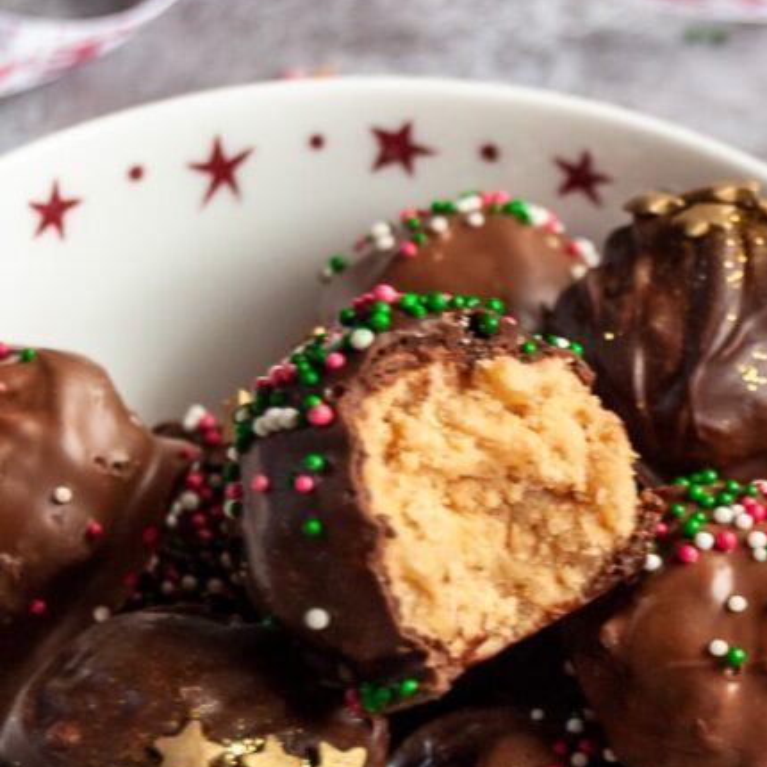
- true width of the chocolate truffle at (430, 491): 3.2 cm
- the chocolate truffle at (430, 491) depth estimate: 22.7 cm
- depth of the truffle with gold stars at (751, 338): 24.9 cm
